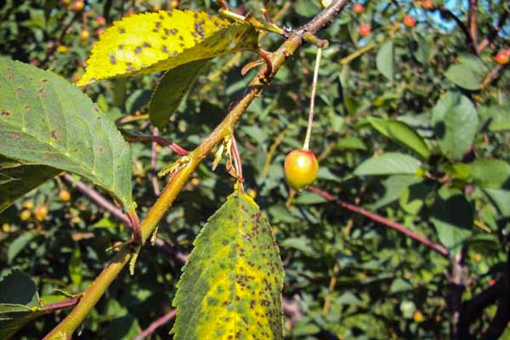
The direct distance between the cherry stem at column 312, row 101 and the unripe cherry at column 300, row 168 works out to 2.9 cm.
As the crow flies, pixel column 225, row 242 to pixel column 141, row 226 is 2.8 cm.
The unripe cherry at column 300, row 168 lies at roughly 32.4 cm from the camera.
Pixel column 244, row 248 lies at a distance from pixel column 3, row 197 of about 7.6 cm.
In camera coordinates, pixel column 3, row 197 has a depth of 27.8 cm.
